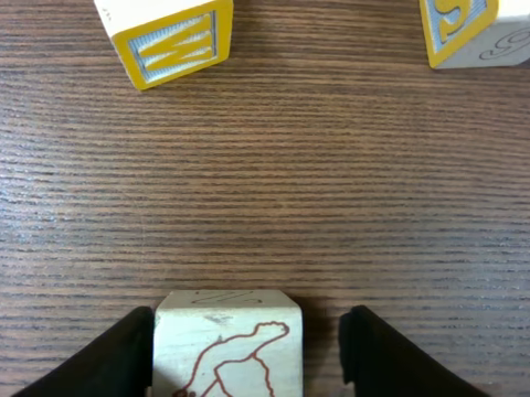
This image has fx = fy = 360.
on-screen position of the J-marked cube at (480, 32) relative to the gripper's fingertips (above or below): Above
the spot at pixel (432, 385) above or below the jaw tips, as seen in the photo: Below
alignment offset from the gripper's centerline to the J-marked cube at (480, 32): Right: 2.4 inches, then up: 2.8 inches
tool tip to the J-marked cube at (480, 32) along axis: 1.3 inches
